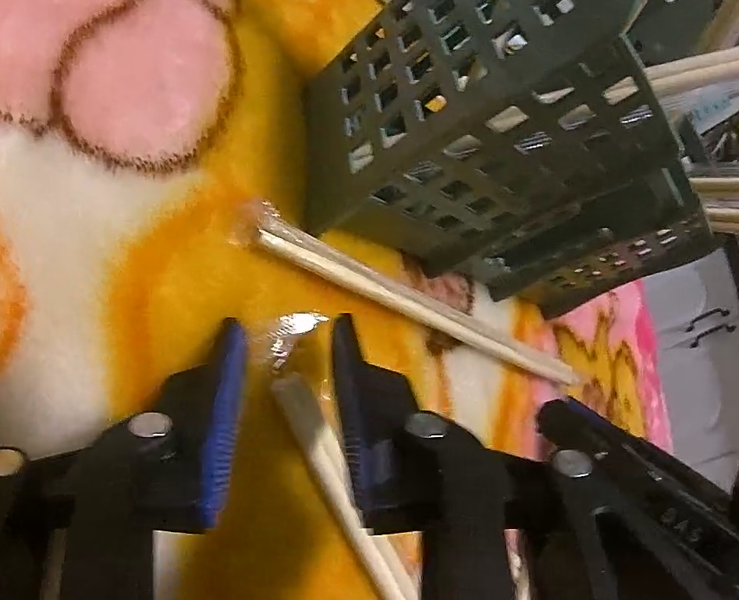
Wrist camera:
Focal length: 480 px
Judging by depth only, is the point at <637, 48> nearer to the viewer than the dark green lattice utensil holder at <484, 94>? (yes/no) No.
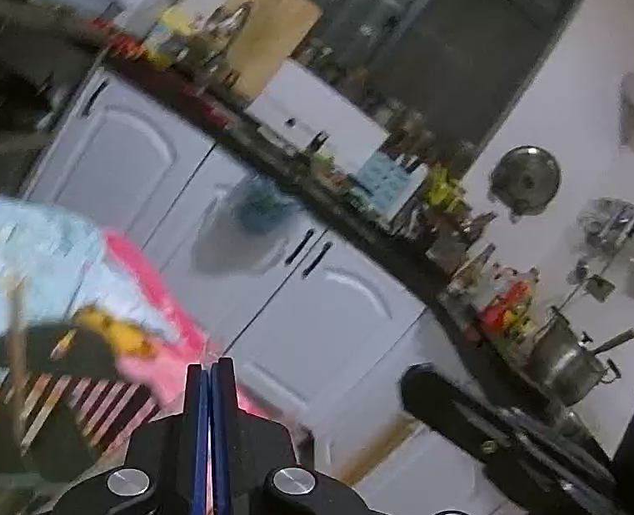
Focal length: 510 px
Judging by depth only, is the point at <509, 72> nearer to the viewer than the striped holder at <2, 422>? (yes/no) No.
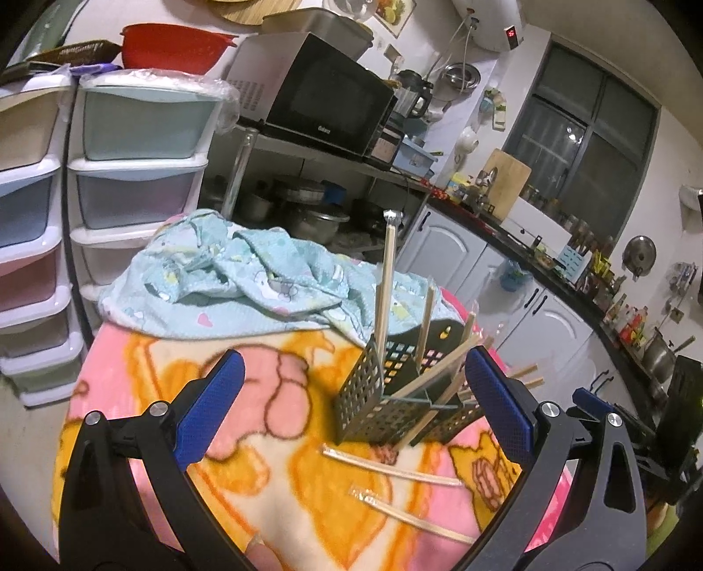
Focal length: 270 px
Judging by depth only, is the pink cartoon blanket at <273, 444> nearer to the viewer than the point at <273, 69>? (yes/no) Yes.
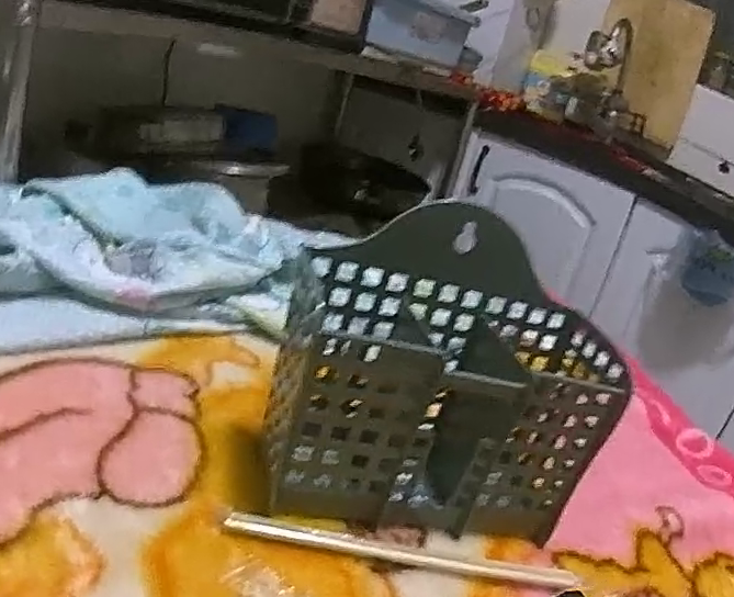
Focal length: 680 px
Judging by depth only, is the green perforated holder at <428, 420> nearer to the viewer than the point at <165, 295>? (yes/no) Yes.
